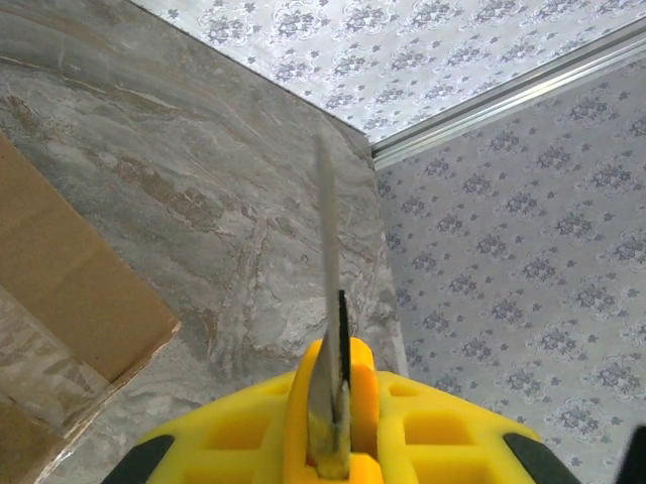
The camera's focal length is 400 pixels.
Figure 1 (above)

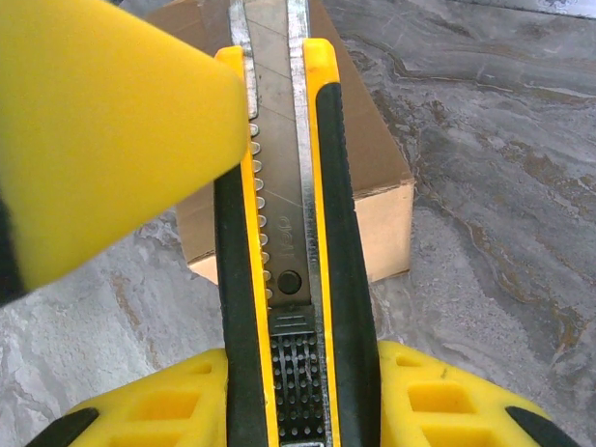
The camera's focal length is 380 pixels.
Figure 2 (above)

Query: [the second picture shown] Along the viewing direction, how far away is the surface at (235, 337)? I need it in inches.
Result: ~3.2 inches
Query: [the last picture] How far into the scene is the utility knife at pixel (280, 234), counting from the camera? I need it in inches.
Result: ~3.4 inches
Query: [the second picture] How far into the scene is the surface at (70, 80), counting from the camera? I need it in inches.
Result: ~1.5 inches
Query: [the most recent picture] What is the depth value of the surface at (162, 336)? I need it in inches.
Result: ~14.3 inches
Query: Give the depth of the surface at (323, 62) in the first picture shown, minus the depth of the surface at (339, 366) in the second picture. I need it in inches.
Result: 19.1 inches
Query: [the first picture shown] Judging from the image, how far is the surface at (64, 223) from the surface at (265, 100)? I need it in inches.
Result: ~17.5 inches
